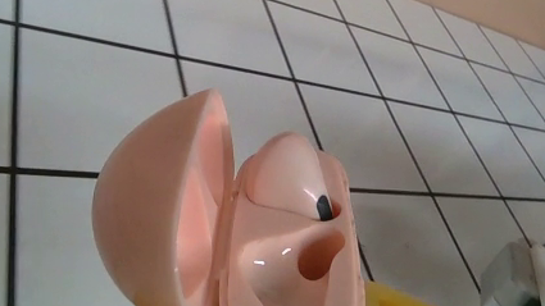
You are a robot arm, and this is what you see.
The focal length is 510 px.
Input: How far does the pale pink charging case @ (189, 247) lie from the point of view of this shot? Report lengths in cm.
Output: That's 7.0 cm.
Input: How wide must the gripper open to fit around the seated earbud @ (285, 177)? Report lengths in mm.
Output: 12 mm, roughly.
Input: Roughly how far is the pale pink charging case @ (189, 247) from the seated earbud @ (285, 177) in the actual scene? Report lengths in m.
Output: That's roughly 0.021 m.
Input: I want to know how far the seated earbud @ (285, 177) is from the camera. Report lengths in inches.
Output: It's 3.3 in away.
